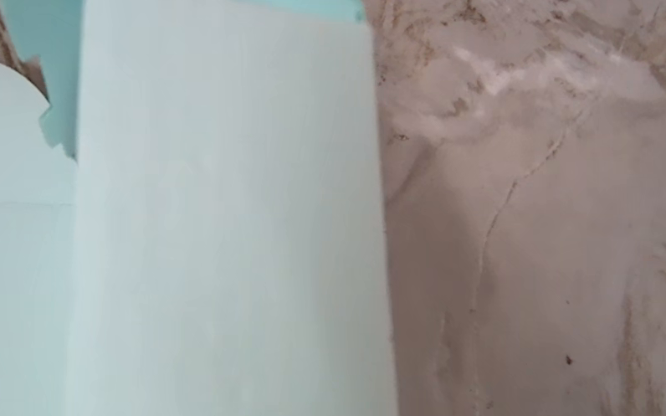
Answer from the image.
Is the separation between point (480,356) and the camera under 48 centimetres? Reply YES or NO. YES
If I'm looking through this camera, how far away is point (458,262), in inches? Looks like 8.5 inches.
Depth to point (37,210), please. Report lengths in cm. I'd estimate 15.7 centimetres.
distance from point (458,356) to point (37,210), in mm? approx 146 millimetres
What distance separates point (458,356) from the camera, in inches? 8.0 inches.
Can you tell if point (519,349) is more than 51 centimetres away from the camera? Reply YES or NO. NO
